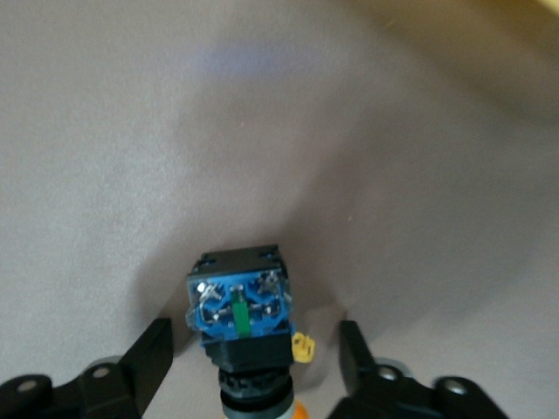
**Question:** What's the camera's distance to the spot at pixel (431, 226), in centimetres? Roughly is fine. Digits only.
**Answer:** 14

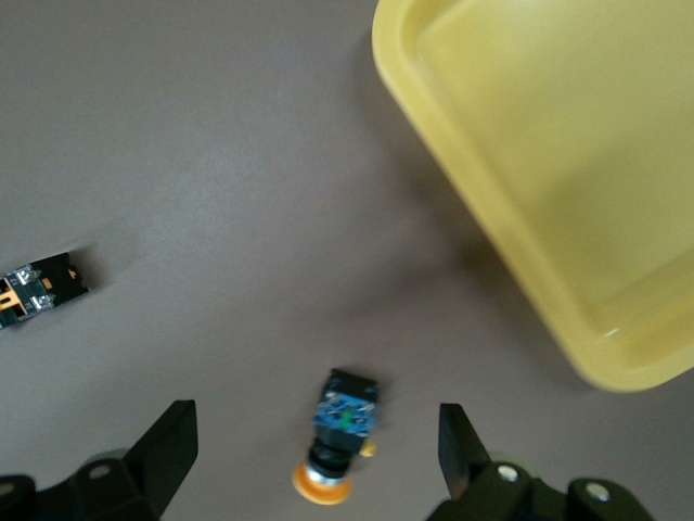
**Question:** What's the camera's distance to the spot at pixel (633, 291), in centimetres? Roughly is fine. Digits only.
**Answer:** 26

